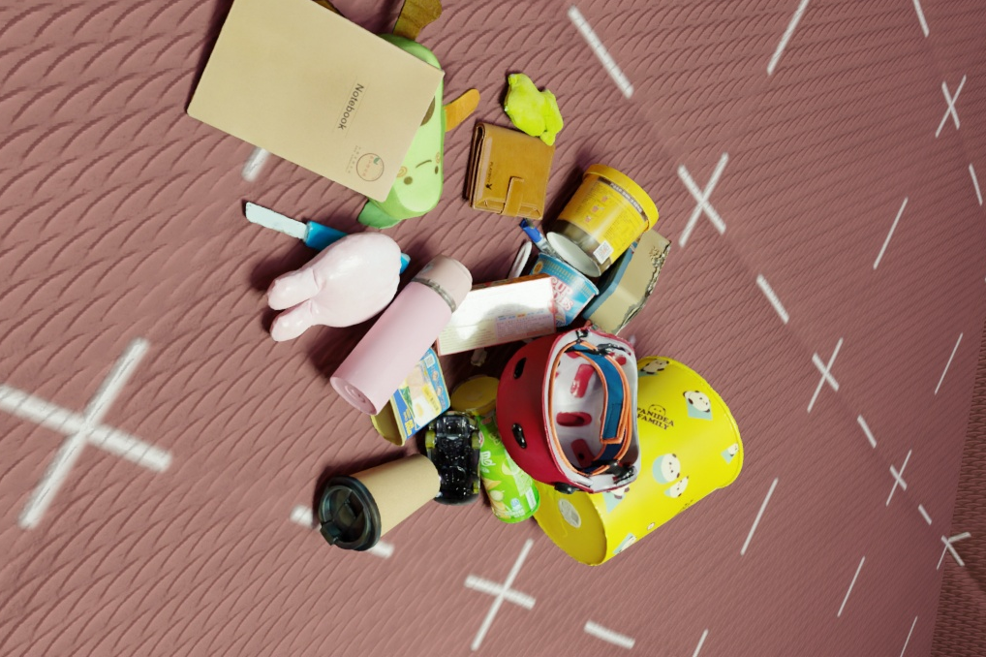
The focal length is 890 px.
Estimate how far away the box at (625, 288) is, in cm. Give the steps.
Edge pixels: (659, 233), (600, 328)
Physical span across the view ≈ 15.7 cm
Span in the image = √((659 - 600)² + (328 - 233)²) = 112 px
Distance = focal length × physical span / span in the image = 890 × 15.7 / 112 = 124.8 cm
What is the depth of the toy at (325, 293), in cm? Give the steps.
Edge pixels: (267, 300), (399, 268)
Physical span across the view ≈ 14.6 cm
Span in the image = √((399 - 267)² + (300 - 268)²) = 136 px
Distance = focal length × physical span / span in the image = 890 × 14.6 / 136 = 95.5 cm
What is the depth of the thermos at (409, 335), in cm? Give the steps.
Edge pixels: (461, 262), (348, 403)
Physical span across the view ≈ 20.5 cm
Span in the image = √((461 - 348)² + (403 - 262)²) = 181 px
Distance = focal length × physical span / span in the image = 890 × 20.5 / 181 = 100.8 cm
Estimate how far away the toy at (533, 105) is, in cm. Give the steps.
Edge pixels: (506, 88), (563, 127)
Physical span across the view ≈ 8.7 cm
Span in the image = √((563 - 506)² + (127 - 88)²) = 69 px
Distance = focal length × physical span / span in the image = 890 × 8.7 / 69 = 112.2 cm
